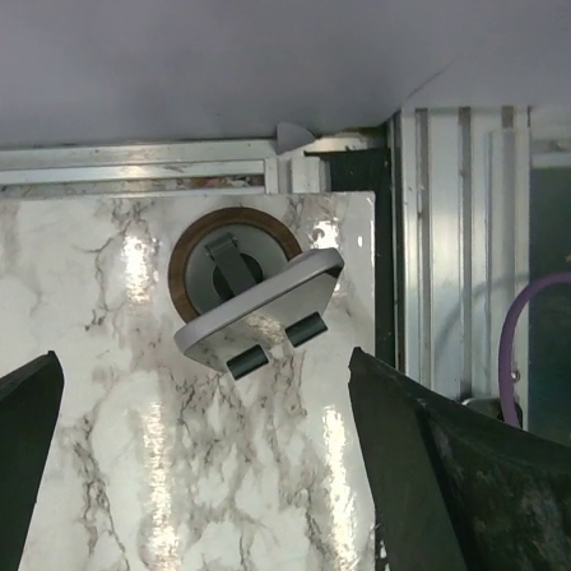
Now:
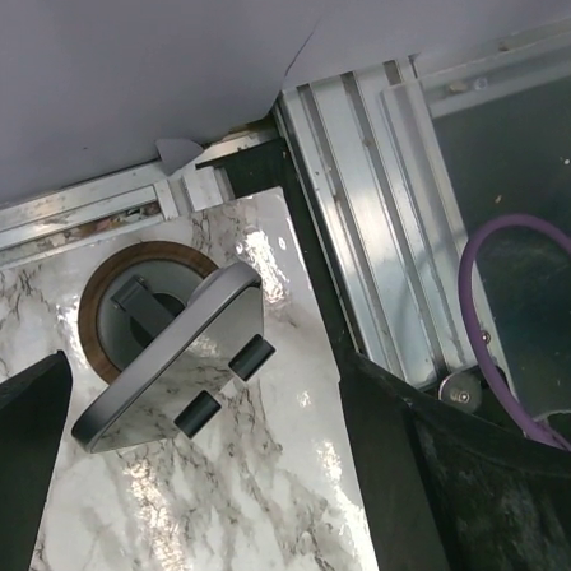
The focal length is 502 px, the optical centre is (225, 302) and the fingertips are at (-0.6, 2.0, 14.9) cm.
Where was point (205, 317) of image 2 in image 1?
[282, 288]
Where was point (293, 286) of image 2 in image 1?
[359, 281]
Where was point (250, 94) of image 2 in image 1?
[371, 104]
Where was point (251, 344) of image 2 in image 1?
[308, 319]
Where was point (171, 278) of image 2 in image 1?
[258, 244]
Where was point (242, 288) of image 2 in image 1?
[321, 272]
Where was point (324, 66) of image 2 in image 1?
[445, 98]
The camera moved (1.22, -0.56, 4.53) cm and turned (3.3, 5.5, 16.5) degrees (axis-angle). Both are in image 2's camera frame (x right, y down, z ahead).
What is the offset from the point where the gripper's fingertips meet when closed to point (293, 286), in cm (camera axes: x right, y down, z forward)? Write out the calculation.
In image 1: (359, 281)
Lens distortion: small
With the camera's turn undone = (359, 281) rotated by (-3.3, -5.5, -16.5) degrees = (302, 280)
Disparity in x = 302 - 293 = 9 px, too small to triangulate
Depth: about 30.9 cm
Right of the camera = (x - centre x) * depth / focal length = (293 - 225) * 30.9 / 502 = 4.2 cm
Down from the camera = (y - centre y) * depth / focal length = (286 - 302) * 30.9 / 502 = -1.0 cm
Offset = (right, down, depth) - fingertips = (4.2, -1.0, 30.9) - (-0.6, 2.0, 14.9) = (4.8, -3.0, 16.0) cm
If I closed now, would that point be between the fingertips? no
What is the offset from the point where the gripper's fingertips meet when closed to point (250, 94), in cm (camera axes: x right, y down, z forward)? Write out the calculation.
In image 1: (371, 104)
Lens distortion: small
With the camera's turn undone = (371, 104) rotated by (-3.3, -5.5, -16.5) degrees = (263, 114)
Disparity in y = 114 - 94 = 20 px
Pixels from centre = 114 - 302 = -188 px
Depth = (focal length * move down - pixels from centre * move ahead) / disparity = (502 * (-0.56) - (-188) * 4.53) / 20 = (-281.12 - (-851.64)) / 20 = 570.52 / 20 = 28.5 cm
Right of the camera = (x - centre x) * depth / focal length = (250 - 225) * 28.5 / 502 = 1.4 cm
Down from the camera = (y - centre y) * depth / focal length = (94 - 302) * 28.5 / 502 = -11.8 cm
Offset = (right, down, depth) - fingertips = (1.4, -11.8, 28.5) - (-0.6, 2.0, 14.9) = (2.0, -13.8, 13.6) cm
If I closed now, would that point be between the fingertips? no
